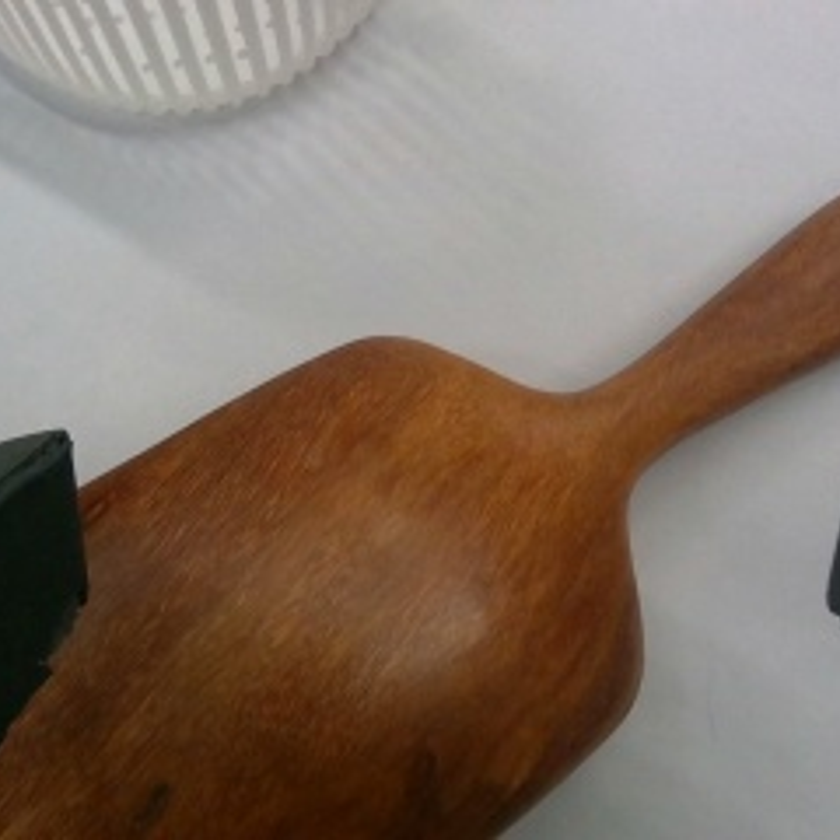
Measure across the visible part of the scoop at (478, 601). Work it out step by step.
Real size: about 8.0 cm
Edges: (397, 336), (538, 794)
Size in pixels = sqrt((538 - 397)^2 + (794 - 336)^2) = 479 px
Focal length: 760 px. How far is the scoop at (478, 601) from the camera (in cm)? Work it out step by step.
Distance = focal length * real size / size in pixels = 760 * 8.0 / 479 = 12.7 cm
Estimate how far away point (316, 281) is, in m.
0.18
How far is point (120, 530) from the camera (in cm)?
12.0
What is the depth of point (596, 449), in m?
0.13
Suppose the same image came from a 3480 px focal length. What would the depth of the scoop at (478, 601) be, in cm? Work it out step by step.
Distance = focal length * real size / size in pixels = 3480 * 8.0 / 479 = 58.1 cm
